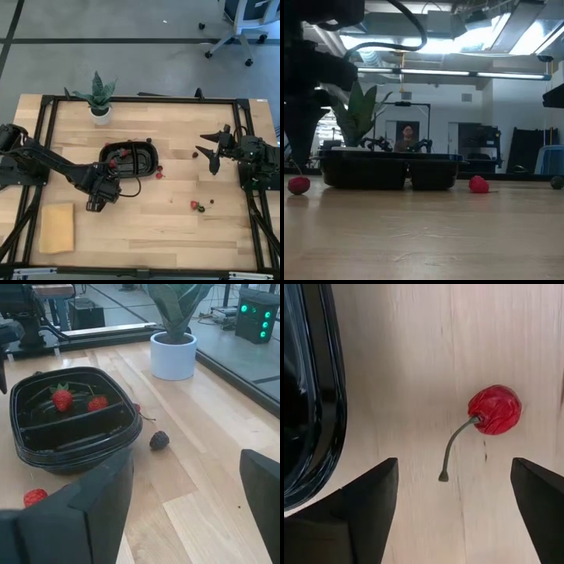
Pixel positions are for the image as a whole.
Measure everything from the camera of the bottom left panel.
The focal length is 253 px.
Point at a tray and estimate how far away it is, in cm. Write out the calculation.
Location: (73, 428)
Endpoints: (13, 431), (136, 409)
Apparent span = √((136 − 13)² + (431 − 409)²) = 125 px
Actual span ≈ 15.6 cm
Depth = focal length × actual span ÷ apparent span = 253 × 15.6 ÷ 125 = 31.6 cm
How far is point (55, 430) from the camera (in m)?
0.339
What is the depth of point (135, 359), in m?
0.625
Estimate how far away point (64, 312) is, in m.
1.726
